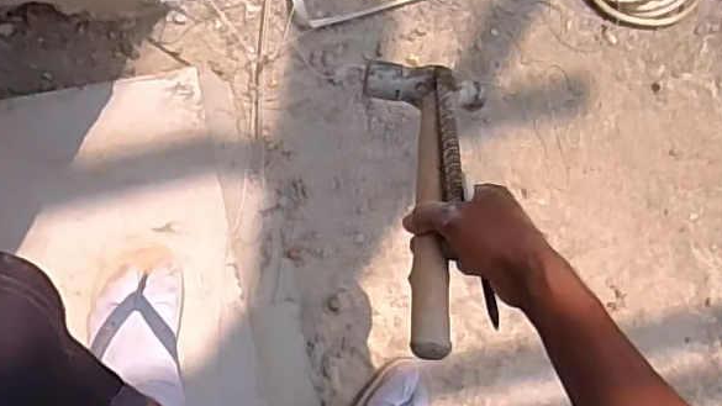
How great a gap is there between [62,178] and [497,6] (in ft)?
1.876

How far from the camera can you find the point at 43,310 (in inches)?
16.30

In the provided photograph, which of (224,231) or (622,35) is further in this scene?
(622,35)

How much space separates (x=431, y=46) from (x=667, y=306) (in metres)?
0.511

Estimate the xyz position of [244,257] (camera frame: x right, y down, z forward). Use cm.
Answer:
(-13.9, 6.5, 84.5)

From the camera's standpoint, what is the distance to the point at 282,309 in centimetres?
88.0

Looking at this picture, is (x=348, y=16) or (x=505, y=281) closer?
(x=505, y=281)

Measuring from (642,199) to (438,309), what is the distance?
591 millimetres

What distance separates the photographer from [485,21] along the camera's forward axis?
904 millimetres

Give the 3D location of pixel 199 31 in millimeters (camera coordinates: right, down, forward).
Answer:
(-190, -202, 833)

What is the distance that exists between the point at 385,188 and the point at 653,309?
44.0 cm

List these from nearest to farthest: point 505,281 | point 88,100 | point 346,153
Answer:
point 505,281, point 88,100, point 346,153

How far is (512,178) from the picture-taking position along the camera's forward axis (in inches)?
36.39

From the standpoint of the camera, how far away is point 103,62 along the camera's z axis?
2.746 feet

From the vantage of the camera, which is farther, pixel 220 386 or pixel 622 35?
pixel 622 35

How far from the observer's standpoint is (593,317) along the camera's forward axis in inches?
17.11

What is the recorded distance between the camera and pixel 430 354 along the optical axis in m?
0.490

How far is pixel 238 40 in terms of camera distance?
0.845 metres

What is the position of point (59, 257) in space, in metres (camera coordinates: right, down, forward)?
(-0.342, 0.062, 0.809)

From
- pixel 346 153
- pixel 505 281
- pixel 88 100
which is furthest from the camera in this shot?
pixel 346 153

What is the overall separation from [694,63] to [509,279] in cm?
66.9

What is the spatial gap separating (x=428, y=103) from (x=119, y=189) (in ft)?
1.247

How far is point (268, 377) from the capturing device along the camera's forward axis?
868 millimetres
